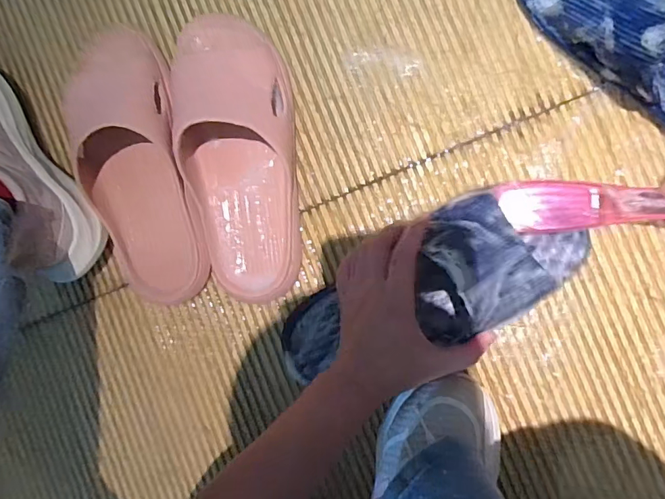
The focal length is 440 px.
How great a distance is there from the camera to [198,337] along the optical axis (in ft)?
1.423

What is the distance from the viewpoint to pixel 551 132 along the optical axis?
0.387m

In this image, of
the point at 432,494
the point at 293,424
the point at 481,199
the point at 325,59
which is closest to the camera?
the point at 432,494

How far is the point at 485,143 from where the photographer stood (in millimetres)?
394

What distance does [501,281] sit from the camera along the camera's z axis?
33.4cm

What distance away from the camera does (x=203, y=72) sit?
0.398 meters

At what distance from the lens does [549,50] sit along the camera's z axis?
385 mm

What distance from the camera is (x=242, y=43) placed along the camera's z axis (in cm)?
41.3

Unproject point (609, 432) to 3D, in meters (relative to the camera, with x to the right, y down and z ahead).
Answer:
(0.237, 0.156, 0.379)

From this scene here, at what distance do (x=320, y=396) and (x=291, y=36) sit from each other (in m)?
0.322

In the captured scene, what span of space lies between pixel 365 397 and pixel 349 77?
282 mm

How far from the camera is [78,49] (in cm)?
44.7

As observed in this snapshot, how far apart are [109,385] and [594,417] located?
0.450 m

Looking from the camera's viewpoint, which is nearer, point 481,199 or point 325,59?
point 481,199

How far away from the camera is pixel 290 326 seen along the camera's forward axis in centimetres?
39.7

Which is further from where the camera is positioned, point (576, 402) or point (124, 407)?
point (124, 407)

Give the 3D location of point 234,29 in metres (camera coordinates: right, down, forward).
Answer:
(-0.092, -0.207, 0.417)

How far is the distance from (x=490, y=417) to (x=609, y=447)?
11.3 centimetres

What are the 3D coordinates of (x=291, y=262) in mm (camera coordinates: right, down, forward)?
(-38, 12, 409)

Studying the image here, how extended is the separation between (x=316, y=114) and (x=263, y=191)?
3.45 inches

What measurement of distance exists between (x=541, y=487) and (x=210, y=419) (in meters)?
0.307

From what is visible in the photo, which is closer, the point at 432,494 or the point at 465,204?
the point at 432,494

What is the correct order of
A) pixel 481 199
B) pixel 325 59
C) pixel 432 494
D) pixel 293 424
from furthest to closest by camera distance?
pixel 325 59, pixel 481 199, pixel 293 424, pixel 432 494
